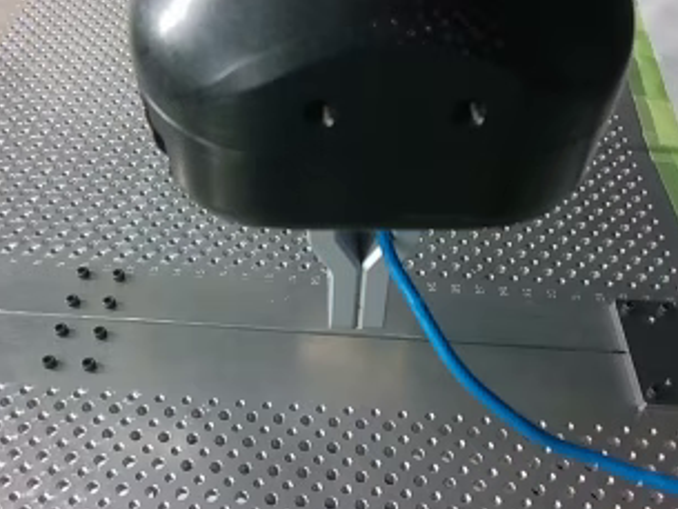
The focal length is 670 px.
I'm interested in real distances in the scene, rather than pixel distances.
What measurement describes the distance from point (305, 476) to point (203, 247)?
229 mm

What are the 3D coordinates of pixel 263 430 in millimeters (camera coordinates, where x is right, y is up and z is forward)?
(-54, -126, 480)

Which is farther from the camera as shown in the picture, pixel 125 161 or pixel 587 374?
pixel 125 161

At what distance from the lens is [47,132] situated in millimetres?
690

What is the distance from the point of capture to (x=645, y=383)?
518mm

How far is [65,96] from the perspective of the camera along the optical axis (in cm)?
73.2

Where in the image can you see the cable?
(505, 412)

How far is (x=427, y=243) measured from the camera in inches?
24.10

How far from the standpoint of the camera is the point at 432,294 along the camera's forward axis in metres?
0.572

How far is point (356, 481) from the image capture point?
45.6 centimetres

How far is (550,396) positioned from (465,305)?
0.099m

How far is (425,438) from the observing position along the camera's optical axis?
0.481m

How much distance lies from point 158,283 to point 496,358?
0.928ft

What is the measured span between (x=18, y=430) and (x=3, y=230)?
208 mm

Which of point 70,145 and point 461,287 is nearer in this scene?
point 461,287

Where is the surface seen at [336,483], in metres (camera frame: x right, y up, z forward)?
(-0.001, -0.156, 0.455)

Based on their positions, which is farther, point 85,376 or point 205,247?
point 205,247

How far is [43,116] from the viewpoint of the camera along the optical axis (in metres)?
0.707
